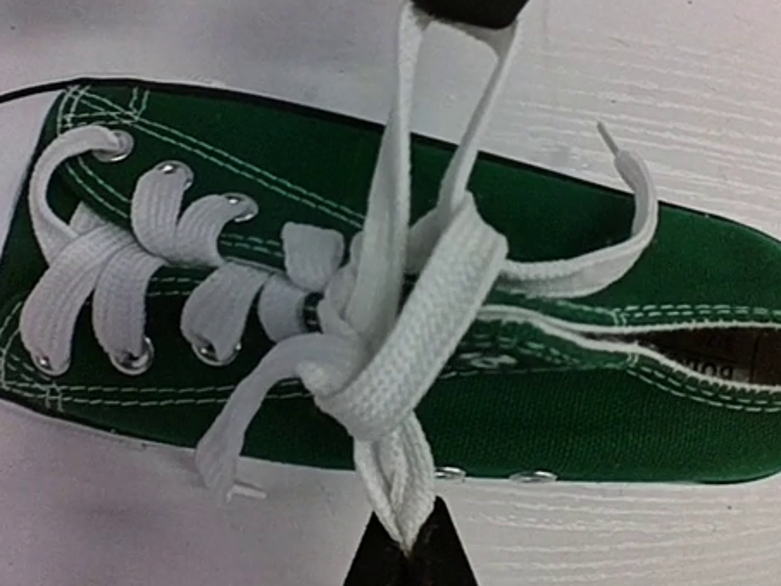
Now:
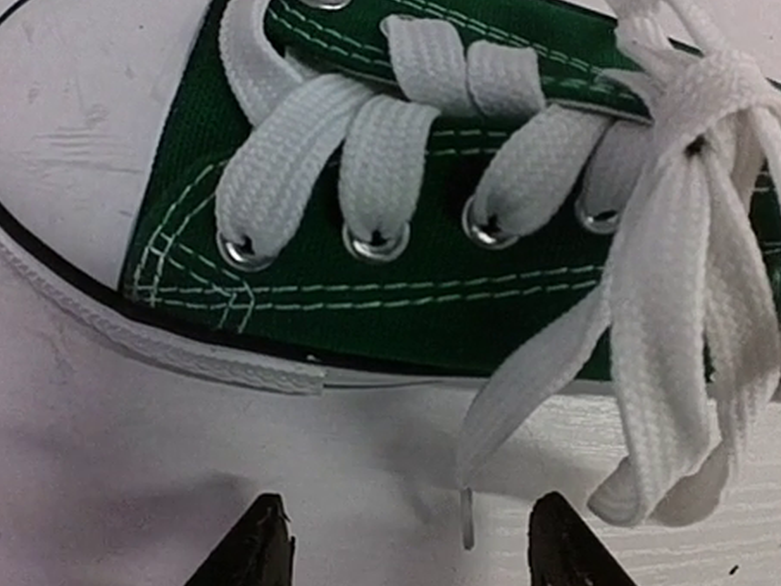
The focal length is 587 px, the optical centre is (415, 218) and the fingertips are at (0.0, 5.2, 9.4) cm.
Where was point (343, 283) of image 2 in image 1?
[114, 386]
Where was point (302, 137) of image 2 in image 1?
[67, 286]
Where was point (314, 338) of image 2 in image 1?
[105, 420]
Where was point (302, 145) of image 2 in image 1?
[66, 293]
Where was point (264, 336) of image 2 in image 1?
[75, 415]
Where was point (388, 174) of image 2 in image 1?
[120, 317]
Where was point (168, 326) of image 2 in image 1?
[20, 403]
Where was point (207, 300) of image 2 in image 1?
[34, 391]
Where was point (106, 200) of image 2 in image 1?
out of view
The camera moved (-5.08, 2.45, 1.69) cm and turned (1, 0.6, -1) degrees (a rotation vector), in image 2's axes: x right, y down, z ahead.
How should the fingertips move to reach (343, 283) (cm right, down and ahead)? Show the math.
In image 1: (114, 386)
Lens distortion: too large to triangulate
Depth by eye: about 8.4 cm
Right of the camera = (x - centre x) * depth / focal length = (343 - 415) * 8.4 / 587 = -1.0 cm
Down from the camera = (y - centre y) * depth / focal length = (283 - 218) * 8.4 / 587 = 0.9 cm
Offset = (right, down, depth) - fingertips = (-1.0, 0.9, 8.4) - (0.0, 5.2, 9.4) = (-1.0, -4.3, -1.0) cm
Between the fingers? no
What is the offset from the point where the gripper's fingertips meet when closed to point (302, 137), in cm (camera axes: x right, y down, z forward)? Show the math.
In image 1: (67, 286)
Lens distortion: too large to triangulate
Depth by eye: about 7.8 cm
Right of the camera = (x - centre x) * depth / focal length = (302 - 415) * 7.8 / 587 = -1.5 cm
Down from the camera = (y - centre y) * depth / focal length = (137 - 218) * 7.8 / 587 = -1.1 cm
Offset = (right, down, depth) - fingertips = (-1.5, -1.1, 7.8) - (0.0, 5.2, 9.4) = (-1.5, -6.3, -1.6) cm
Between the fingers? no
